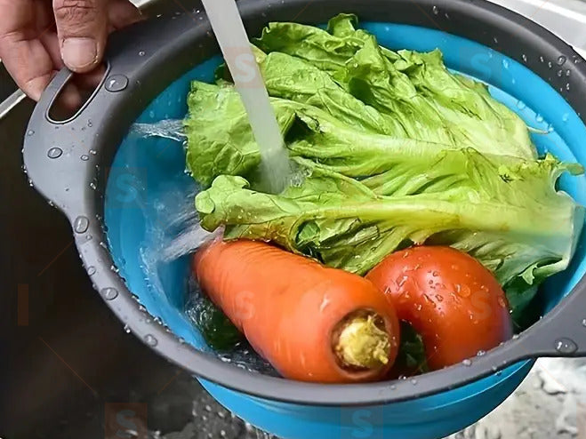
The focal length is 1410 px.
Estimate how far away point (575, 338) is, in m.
0.552
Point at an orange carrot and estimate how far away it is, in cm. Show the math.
Position in the image: (301, 311)
Opposite edges: (195, 258), (394, 359)
Size in the image = √((394 − 195)² + (359 − 258)²) = 223 px
Real size ≈ 9.2 cm
Depth = focal length × real size / size in the image = 1410 × 9.2 / 223 = 58.2 cm
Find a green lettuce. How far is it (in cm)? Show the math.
Position in the image: (381, 159)
Opposite edges: (188, 106), (581, 218)
Size in the image = √((581 − 188)² + (218 − 106)²) = 409 px
Real size ≈ 18.6 cm
Depth = focal length × real size / size in the image = 1410 × 18.6 / 409 = 64.1 cm
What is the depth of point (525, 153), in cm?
64.7
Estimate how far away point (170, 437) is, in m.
0.831
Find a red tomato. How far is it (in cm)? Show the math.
Position in the image: (445, 301)
Opposite edges: (388, 257), (500, 342)
Size in the image = √((500 − 388)² + (342 − 257)²) = 141 px
Real size ≈ 5.9 cm
Depth = focal length × real size / size in the image = 1410 × 5.9 / 141 = 59.0 cm
